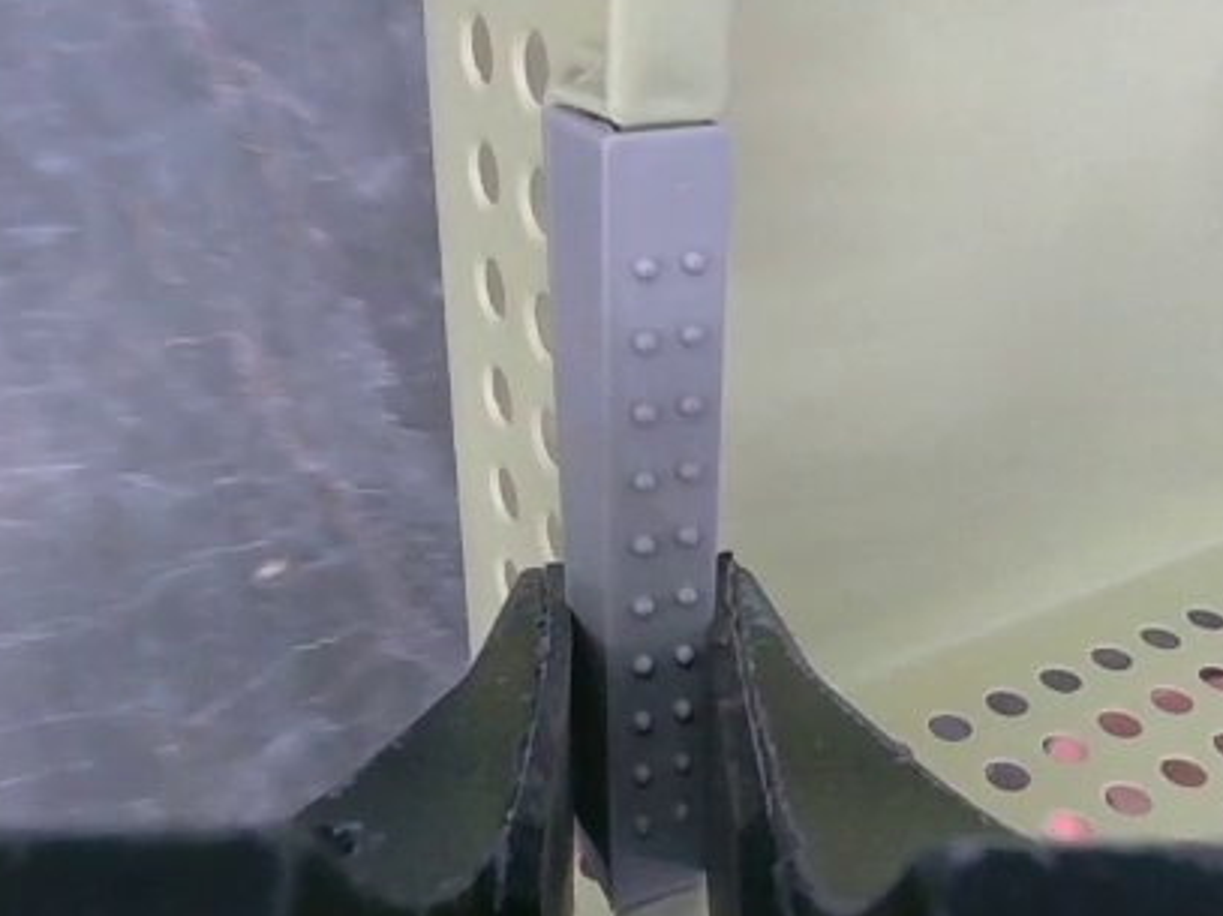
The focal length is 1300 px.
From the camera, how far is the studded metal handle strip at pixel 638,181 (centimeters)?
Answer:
11.0 centimeters
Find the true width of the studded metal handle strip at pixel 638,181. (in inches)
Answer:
0.6 inches
